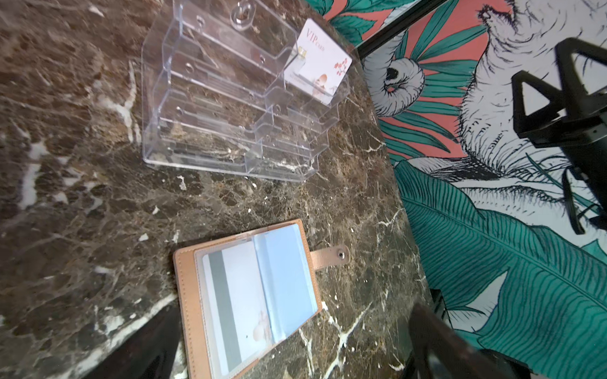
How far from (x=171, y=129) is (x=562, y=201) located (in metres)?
0.765

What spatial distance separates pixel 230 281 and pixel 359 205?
0.304 metres

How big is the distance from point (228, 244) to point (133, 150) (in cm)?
10.4

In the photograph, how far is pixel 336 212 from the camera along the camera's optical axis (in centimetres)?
38.2

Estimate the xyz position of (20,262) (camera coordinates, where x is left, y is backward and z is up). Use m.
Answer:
(0.153, -0.119, -0.037)

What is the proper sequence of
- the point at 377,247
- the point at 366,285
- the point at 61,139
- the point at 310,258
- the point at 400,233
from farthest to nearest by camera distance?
the point at 400,233 > the point at 377,247 > the point at 366,285 > the point at 310,258 > the point at 61,139

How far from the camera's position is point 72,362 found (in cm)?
12.6

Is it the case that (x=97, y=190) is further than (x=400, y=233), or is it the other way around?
(x=400, y=233)

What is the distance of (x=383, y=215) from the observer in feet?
1.733

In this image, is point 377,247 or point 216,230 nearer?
point 216,230

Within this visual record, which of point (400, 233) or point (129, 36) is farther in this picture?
point (400, 233)

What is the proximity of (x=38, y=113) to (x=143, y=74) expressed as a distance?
0.263 feet

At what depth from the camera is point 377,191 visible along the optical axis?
1.772ft

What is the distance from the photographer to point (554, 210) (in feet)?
1.807

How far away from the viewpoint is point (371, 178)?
53.3cm

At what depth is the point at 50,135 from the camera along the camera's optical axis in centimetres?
14.0

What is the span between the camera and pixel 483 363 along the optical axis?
6.7cm

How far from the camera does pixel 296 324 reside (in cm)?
24.4

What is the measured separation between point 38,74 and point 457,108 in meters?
0.784

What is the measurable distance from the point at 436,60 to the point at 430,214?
0.408 meters

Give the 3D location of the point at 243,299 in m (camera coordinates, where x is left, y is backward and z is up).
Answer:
(0.053, -0.207, -0.091)

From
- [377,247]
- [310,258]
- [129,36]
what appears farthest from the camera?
[377,247]

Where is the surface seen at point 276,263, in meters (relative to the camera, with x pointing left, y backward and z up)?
(0.029, -0.244, -0.072)
